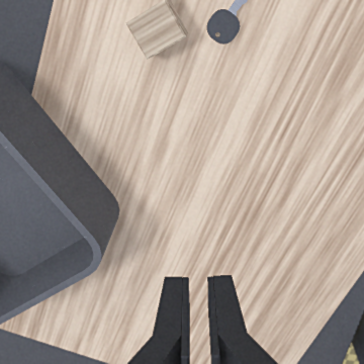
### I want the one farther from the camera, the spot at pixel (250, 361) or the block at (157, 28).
That's the block at (157, 28).

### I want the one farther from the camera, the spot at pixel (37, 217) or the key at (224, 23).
That's the spot at pixel (37, 217).

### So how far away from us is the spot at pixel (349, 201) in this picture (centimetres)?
40.4 centimetres.

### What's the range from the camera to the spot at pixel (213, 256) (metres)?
Depth: 0.442 metres.

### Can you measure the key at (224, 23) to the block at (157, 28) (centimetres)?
approx 5.5 centimetres

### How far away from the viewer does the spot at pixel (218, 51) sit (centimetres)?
35.4 centimetres, roughly.

